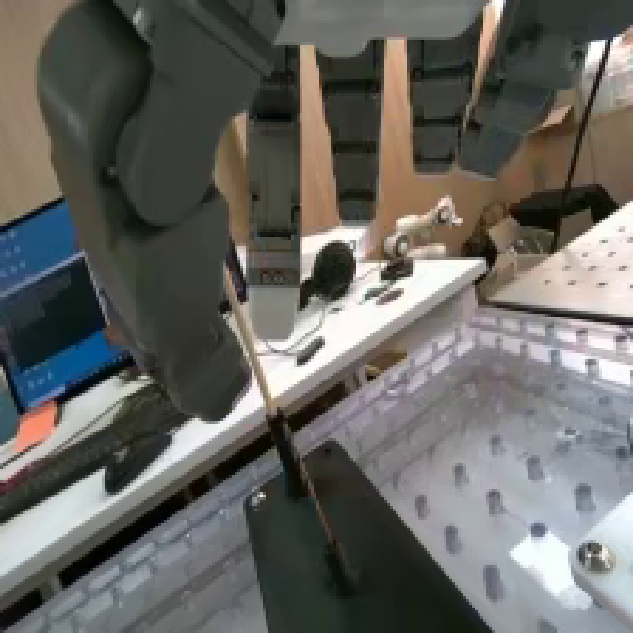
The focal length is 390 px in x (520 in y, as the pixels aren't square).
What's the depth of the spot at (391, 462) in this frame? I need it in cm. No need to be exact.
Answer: About 24 centimetres.
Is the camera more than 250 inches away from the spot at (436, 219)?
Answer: No.
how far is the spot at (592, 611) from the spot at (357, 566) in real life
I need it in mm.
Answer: About 86 millimetres.
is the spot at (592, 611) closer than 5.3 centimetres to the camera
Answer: No.
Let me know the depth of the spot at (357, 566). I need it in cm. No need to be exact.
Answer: About 17 centimetres.
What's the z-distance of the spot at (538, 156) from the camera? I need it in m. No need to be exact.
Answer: About 2.75 metres.
